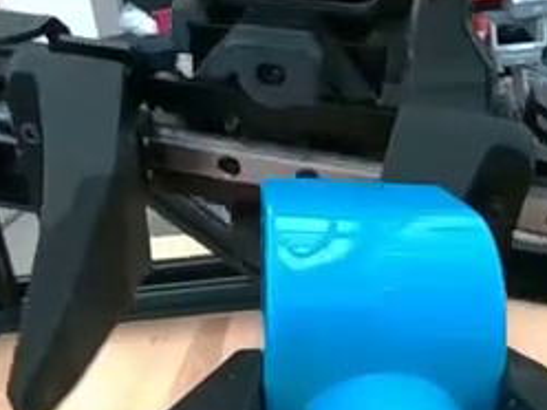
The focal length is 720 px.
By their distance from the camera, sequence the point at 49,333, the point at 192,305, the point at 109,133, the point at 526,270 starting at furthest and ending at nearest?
the point at 192,305 → the point at 526,270 → the point at 109,133 → the point at 49,333

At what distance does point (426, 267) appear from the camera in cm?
9.2

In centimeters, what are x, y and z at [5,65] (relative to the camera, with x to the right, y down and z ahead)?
(-6.9, -3.6, 19.1)

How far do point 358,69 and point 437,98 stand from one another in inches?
0.86

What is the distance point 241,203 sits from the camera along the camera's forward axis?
186 millimetres

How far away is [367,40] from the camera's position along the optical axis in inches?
6.76

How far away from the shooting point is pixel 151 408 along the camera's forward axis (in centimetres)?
42.5

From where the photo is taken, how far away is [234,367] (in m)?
0.096

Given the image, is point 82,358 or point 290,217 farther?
point 82,358

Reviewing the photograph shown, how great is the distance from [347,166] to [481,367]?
88 mm

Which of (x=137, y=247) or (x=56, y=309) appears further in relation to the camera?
(x=137, y=247)

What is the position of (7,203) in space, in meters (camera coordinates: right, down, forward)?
(-0.076, 0.000, 0.209)

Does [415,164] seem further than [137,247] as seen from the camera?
No

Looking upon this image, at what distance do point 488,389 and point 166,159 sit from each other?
0.371 ft

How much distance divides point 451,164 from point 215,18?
0.071 metres

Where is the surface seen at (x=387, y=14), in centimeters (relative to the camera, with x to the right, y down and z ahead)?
(2.7, -4.4, 17.1)

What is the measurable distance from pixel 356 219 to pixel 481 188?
5.8cm

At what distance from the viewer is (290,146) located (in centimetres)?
17.5

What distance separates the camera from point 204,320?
1.728ft

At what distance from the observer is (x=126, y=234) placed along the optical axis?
0.166m

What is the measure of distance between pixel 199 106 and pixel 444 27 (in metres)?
0.061

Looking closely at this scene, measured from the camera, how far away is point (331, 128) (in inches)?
6.74

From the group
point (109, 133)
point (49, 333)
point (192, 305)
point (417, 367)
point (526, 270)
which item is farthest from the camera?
point (192, 305)
